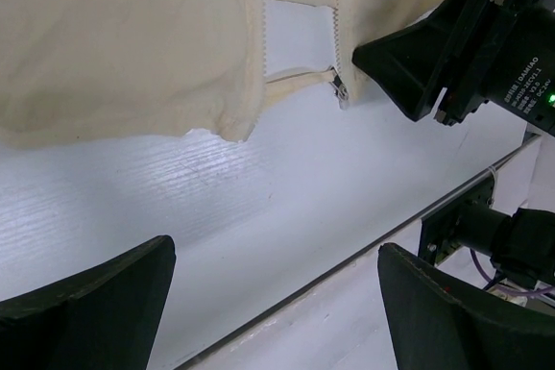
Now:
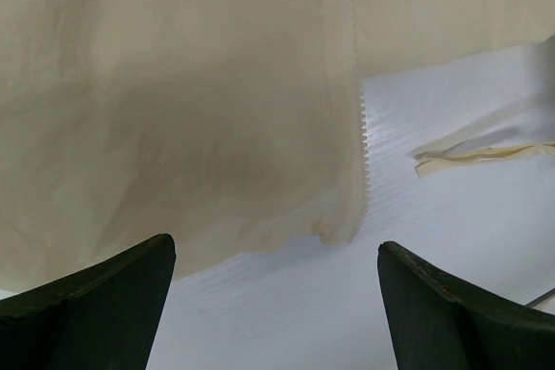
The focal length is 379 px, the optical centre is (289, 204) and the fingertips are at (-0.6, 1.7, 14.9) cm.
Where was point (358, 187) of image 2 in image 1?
[258, 85]
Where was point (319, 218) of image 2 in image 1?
[223, 111]
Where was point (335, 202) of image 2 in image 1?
[238, 97]
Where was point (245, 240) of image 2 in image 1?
[160, 121]
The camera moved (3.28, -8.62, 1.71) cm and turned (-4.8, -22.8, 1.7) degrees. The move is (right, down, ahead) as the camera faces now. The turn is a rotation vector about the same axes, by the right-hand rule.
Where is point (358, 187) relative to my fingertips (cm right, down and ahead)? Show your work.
In image 1: (258, 85)
Lens distortion: small
Without the rotation = (258, 85) rotated by (4.8, 22.8, -1.7) degrees = (410, 41)
Disparity in y = 41 - 187 = -146 px
Pixels from centre = 41 - 204 = -163 px
Depth = (focal length * move down - pixels from centre * move ahead) / disparity = (379 * (-8.62) - (-163) * 1.71) / (-146) = (-3266.98 - (-278.73)) / (-146) = -2988.25 / (-146) = 20.5 cm
Right of the camera = (x - centre x) * depth / focal length = (358 - 289) * 20.5 / 379 = 3.7 cm
Down from the camera = (y - centre y) * depth / focal length = (187 - 204) * 20.5 / 379 = -0.9 cm
Offset = (right, down, depth) - fingertips = (3.7, -0.9, 20.5) - (-0.6, 1.7, 14.9) = (4.3, -2.6, 5.6) cm
Between the fingers? no
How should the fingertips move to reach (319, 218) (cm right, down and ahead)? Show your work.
In image 1: (223, 111)
Lens distortion: small
Without the rotation = (223, 111) rotated by (4.8, 22.8, -1.7) degrees = (373, 75)
Disparity in y = 75 - 218 = -143 px
Pixels from centre = 75 - 204 = -129 px
Depth = (focal length * move down - pixels from centre * move ahead) / disparity = (379 * (-8.62) - (-129) * 1.71) / (-143) = (-3266.98 - (-220.59)) / (-143) = -3046.39 / (-143) = 21.3 cm
Right of the camera = (x - centre x) * depth / focal length = (319 - 289) * 21.3 / 379 = 1.7 cm
Down from the camera = (y - centre y) * depth / focal length = (218 - 204) * 21.3 / 379 = 0.8 cm
Offset = (right, down, depth) - fingertips = (1.7, 0.8, 21.3) - (-0.6, 1.7, 14.9) = (2.3, -0.9, 6.4) cm
Between the fingers? no
